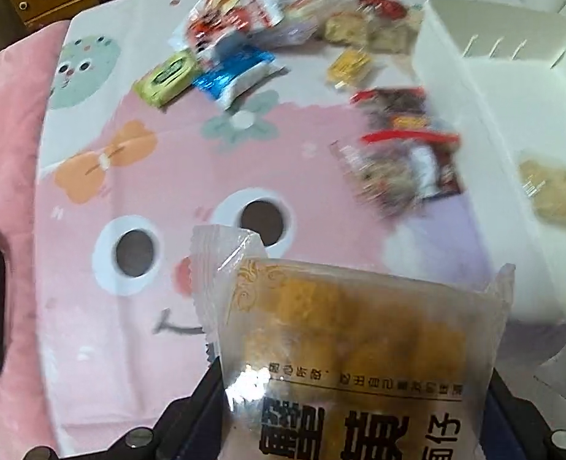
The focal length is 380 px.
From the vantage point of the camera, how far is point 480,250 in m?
0.302

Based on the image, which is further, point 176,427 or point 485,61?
point 485,61

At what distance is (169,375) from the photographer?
276 millimetres

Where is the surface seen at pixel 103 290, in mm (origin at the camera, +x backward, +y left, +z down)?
(-298, 156, 48)

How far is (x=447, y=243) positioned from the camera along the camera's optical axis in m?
0.305

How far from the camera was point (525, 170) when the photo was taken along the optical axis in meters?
0.304

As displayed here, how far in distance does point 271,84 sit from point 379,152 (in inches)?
5.37

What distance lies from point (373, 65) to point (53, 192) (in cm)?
35.2

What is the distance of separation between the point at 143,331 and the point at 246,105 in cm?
22.4

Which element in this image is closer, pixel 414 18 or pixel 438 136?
pixel 438 136

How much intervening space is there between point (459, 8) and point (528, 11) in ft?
0.305

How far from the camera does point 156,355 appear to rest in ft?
0.921

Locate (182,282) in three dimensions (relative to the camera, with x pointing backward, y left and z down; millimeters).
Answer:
(-299, 83, 41)

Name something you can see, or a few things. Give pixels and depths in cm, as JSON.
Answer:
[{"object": "cartoon tablecloth", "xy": [116, 195], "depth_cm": 32.5}]

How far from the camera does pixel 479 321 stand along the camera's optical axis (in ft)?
0.284

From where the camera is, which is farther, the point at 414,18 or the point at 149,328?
the point at 414,18

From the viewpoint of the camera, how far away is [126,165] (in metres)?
0.334

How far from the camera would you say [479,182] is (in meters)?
0.284
